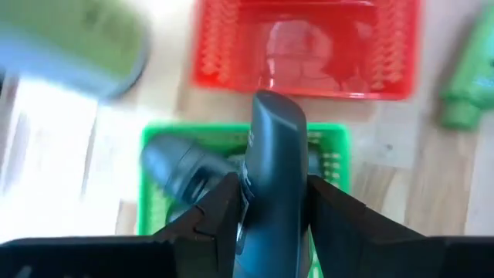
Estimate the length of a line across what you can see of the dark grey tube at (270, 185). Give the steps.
True span ≈ 2.4 cm
Opposite edges: (241, 183), (305, 188)
Span in pixels = √((305 − 241)² + (188 − 183)²) = 64 px
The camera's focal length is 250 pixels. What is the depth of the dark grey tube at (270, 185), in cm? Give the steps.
Depth = focal length × true span / span in pixels = 250 × 2.4 / 64 = 9.4 cm
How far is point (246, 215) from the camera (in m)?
0.095
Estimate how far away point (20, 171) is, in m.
0.287
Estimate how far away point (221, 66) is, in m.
0.220
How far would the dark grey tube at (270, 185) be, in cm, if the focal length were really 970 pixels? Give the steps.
Depth = focal length × true span / span in pixels = 970 × 2.4 / 64 = 36.4 cm
